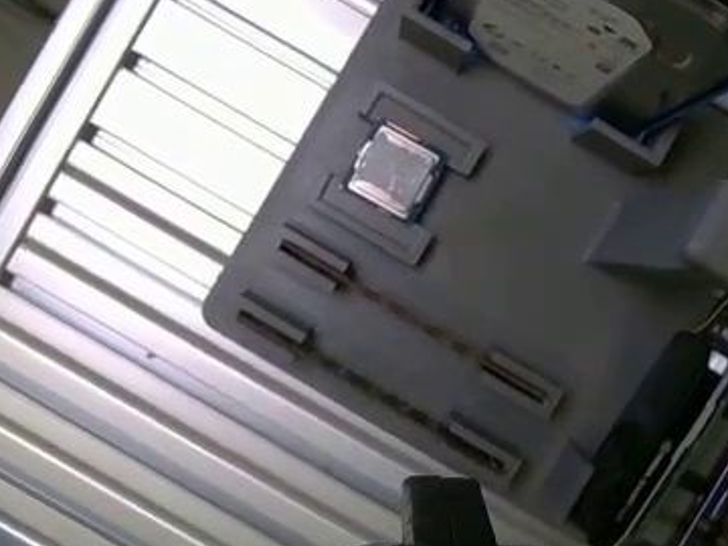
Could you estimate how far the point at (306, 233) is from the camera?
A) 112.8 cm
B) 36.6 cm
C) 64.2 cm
B
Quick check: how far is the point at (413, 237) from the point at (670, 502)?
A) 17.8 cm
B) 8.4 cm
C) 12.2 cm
A
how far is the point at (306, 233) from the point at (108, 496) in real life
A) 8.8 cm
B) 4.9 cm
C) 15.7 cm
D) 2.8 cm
C
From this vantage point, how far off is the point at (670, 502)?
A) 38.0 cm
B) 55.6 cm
A
